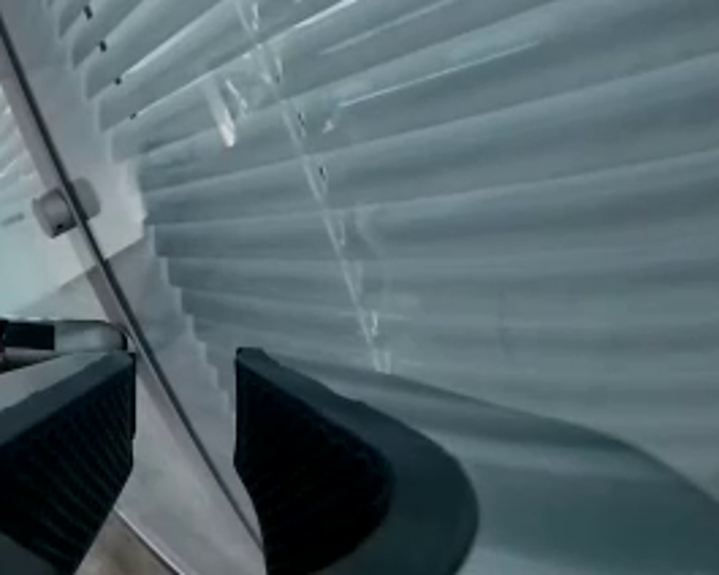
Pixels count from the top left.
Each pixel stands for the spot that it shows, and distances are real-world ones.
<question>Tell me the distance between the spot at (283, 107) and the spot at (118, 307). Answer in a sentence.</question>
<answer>The distance is about 19.5 cm.</answer>
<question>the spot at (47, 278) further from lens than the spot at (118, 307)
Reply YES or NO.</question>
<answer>YES</answer>
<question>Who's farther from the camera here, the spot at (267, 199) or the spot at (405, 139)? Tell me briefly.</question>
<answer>Probably the spot at (267, 199).</answer>
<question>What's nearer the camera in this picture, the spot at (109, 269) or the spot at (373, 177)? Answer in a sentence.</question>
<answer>The spot at (373, 177) sits closer.</answer>
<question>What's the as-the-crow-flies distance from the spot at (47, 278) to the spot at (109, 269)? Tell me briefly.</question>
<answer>Approximately 27.4 cm.</answer>
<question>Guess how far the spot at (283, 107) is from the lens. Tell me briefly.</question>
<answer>Around 15.3 cm.</answer>
